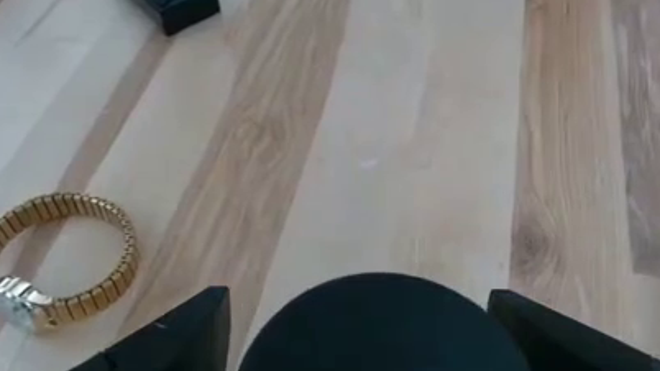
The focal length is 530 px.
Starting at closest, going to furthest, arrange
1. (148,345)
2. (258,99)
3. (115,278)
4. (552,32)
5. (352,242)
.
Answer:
(148,345)
(115,278)
(352,242)
(258,99)
(552,32)

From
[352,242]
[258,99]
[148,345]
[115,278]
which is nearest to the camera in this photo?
[148,345]

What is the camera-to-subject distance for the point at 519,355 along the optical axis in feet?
0.249

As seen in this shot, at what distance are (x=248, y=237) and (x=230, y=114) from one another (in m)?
0.070

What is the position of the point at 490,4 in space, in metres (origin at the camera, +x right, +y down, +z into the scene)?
(0.085, -0.097, 0.295)

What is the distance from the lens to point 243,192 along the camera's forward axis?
22.2 centimetres

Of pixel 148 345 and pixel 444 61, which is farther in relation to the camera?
pixel 444 61

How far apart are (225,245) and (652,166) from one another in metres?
0.177

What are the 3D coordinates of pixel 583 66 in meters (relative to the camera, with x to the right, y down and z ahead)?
(0.121, -0.056, 0.263)

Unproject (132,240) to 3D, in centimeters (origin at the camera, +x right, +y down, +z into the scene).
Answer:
(-7.5, 2.1, 19.8)

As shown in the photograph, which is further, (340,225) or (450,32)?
(450,32)

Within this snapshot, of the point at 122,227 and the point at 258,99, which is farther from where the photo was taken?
the point at 258,99

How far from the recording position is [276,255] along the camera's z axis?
204 mm

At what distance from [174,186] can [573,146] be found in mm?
171

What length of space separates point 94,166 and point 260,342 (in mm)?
185

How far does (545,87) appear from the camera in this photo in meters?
0.255

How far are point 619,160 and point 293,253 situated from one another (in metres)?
0.142

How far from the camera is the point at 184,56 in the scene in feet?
0.910

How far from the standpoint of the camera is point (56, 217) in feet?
0.710

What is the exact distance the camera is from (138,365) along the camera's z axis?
0.227 feet

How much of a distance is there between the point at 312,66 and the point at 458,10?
88 millimetres

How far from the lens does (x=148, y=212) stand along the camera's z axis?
0.715ft

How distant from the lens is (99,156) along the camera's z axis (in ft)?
0.780
